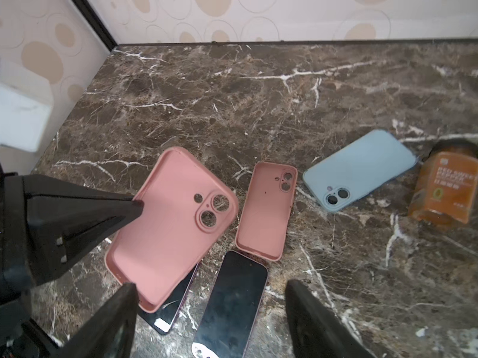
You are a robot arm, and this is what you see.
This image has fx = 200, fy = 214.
Looking at this shot, are the fingertips on the right side of the light blue case at (376, 158)? Return JSON.

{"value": false}

Can you tell if your hand is to the left of the orange spice jar? Return JSON.

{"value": true}

